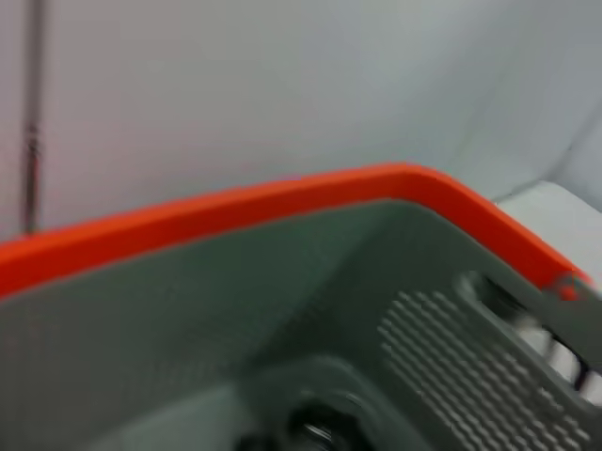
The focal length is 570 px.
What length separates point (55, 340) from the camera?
28.1 cm

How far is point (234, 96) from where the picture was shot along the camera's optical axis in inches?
12.56

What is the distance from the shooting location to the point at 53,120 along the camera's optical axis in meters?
0.258

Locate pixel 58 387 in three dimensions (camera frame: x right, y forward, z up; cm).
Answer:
(-12.6, 30.9, -8.5)

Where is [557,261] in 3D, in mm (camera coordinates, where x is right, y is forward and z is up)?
(152, 335, -19)

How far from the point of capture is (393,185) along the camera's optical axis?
0.366 metres

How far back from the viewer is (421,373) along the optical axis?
0.426 metres

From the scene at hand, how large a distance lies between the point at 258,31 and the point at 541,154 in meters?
0.533

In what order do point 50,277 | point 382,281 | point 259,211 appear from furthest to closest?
point 382,281, point 259,211, point 50,277

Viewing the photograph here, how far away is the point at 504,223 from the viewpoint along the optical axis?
35.2 centimetres

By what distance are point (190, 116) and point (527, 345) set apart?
0.251m

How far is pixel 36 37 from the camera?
0.230 m

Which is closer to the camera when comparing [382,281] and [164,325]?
[164,325]

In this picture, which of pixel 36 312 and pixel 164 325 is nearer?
pixel 36 312

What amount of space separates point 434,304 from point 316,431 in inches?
4.76

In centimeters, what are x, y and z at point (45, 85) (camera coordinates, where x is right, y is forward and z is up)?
(-10.5, 24.5, 6.1)

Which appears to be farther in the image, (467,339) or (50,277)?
(467,339)

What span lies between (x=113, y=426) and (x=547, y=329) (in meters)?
0.278

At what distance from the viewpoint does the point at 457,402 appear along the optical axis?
410 millimetres

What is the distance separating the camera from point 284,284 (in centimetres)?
38.1

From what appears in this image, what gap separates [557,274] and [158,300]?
0.747 ft

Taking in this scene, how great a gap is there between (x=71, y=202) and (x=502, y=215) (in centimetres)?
25.0

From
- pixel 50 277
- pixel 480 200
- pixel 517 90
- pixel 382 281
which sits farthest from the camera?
pixel 517 90
